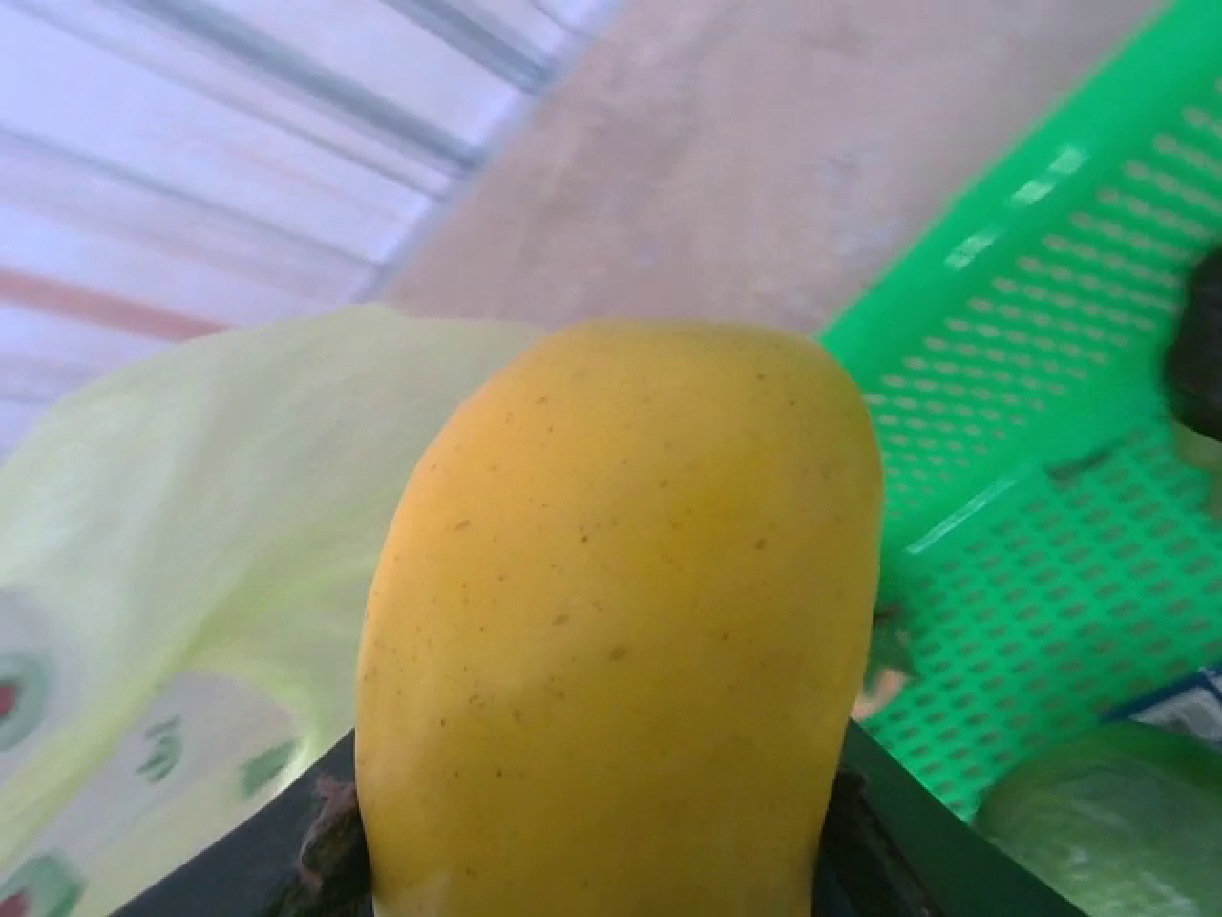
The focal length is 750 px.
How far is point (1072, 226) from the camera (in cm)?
18.4
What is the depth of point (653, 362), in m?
0.071
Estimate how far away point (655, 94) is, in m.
0.408
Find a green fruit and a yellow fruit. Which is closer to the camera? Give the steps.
Green fruit: at (1114, 812), depth: about 17.9 cm
Yellow fruit: at (621, 600), depth: about 6.1 cm
Compare the depths: 6.1 < 17.9
Answer: yellow fruit
